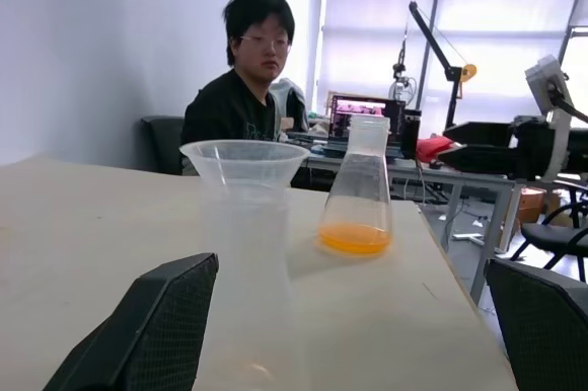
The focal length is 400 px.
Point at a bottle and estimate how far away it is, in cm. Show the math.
Pixel: (352, 197)
Edges: (355, 115), (355, 254)
Size in pixels = 254 - 115 = 139 px
Actual size ≈ 15.4 cm
Depth = focal length × actual size / size in pixels = 400 × 15.4 / 139 = 44.3 cm
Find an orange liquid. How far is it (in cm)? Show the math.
Pixel: (355, 238)
Edges: (320, 234), (388, 243)
Size in pixels = √((388 - 320)² + (243 - 234)²) = 69 px
Actual size ≈ 8.1 cm
Depth = focal length × actual size / size in pixels = 400 × 8.1 / 69 = 47.0 cm
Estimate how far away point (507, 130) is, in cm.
37.6
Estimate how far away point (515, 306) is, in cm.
8.7
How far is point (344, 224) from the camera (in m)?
0.452
